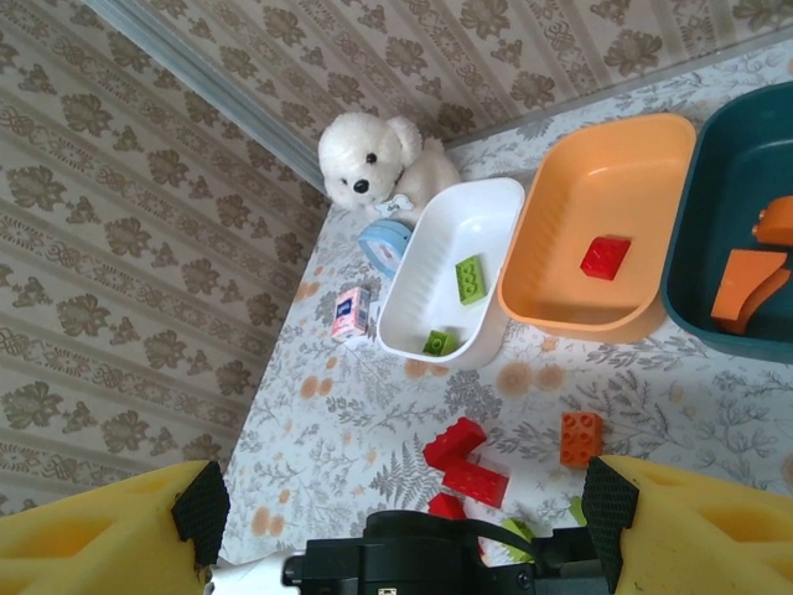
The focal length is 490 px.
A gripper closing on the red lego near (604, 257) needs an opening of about 35 mm.
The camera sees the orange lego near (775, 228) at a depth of 398 mm.
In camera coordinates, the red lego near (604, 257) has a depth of 501 mm.
